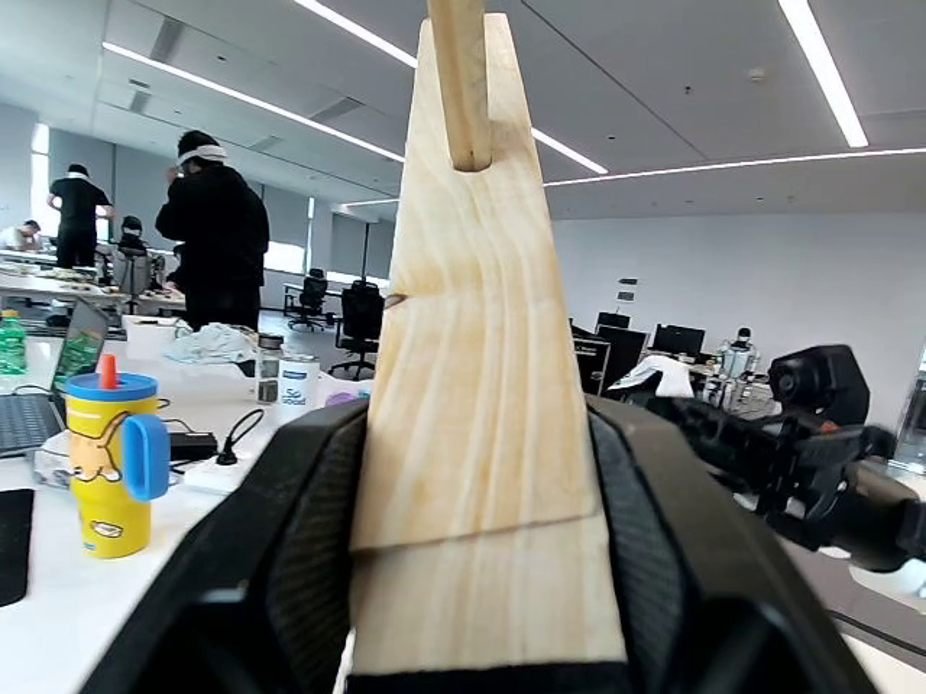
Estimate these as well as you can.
Let me know whether the yellow cup exceeds 3 inches in width.

Yes

In this picture, how far from the camera is the yellow cup? No need to be exact.

That's 19 inches.

